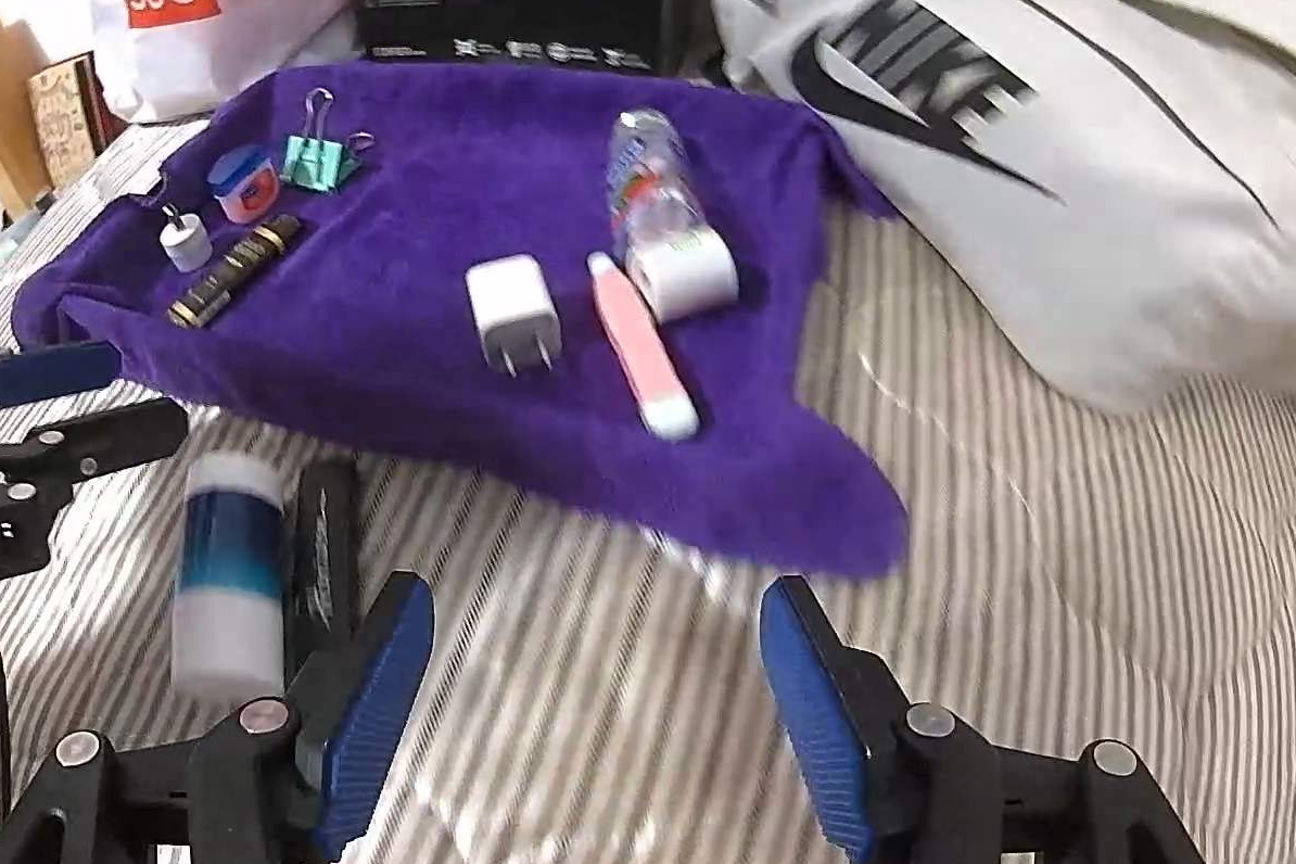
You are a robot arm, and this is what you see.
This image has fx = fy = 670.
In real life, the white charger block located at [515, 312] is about 1.6 inches long.
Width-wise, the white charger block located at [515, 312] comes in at 1.1 inches.
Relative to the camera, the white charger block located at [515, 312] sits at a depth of 8.8 inches.
